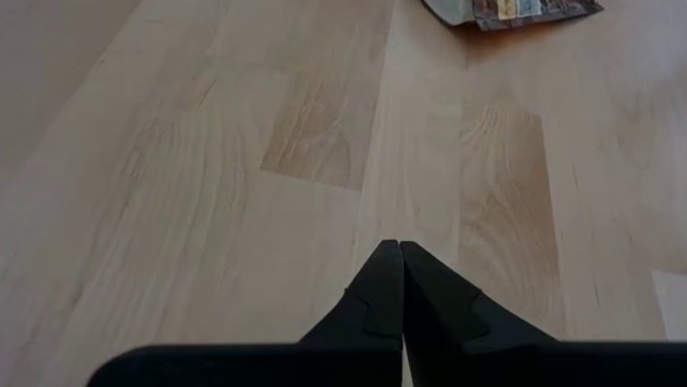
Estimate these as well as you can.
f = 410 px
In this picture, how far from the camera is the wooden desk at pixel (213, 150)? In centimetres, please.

Estimated at 17.2 centimetres.

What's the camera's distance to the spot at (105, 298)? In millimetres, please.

The camera is 138 millimetres from the spot at (105, 298).

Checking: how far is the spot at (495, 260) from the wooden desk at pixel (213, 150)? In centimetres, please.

Roughly 12.5 centimetres.

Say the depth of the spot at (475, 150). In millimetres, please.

It's roughly 189 millimetres from the lens.

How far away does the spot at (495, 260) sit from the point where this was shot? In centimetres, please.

About 16.1 centimetres.

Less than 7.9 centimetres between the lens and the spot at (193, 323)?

no

